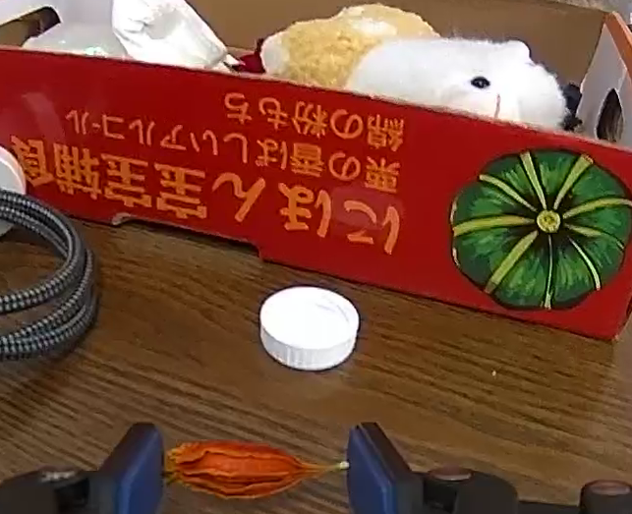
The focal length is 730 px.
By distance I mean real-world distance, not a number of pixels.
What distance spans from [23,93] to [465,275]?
0.567ft

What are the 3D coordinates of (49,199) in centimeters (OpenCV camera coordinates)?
(-10.6, -2.3, 27.8)

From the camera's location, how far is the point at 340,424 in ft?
0.662

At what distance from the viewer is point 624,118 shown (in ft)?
0.947

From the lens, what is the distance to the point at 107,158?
0.846 ft

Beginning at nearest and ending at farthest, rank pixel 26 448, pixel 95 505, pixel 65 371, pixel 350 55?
pixel 95 505 < pixel 26 448 < pixel 65 371 < pixel 350 55

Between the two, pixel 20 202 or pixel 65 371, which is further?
pixel 20 202

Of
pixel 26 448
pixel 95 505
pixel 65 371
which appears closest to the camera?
pixel 95 505

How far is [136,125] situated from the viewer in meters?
0.246

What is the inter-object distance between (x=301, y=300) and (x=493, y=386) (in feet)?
0.218

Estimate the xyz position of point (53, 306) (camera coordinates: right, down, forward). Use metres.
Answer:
(-0.087, 0.016, 0.233)

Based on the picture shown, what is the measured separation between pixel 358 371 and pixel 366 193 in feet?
0.189

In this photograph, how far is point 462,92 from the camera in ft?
0.775

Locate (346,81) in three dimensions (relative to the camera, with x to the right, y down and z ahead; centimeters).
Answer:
(1.2, -6.4, 26.3)

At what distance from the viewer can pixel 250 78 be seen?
0.740ft

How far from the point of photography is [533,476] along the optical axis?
188 mm

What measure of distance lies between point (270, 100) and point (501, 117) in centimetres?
7.5

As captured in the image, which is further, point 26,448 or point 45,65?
point 45,65

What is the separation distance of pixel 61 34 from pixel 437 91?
0.216 meters

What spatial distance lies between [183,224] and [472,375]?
0.117 meters

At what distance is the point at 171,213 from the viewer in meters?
0.264

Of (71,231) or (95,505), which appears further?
(71,231)

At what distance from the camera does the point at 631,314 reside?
0.256m
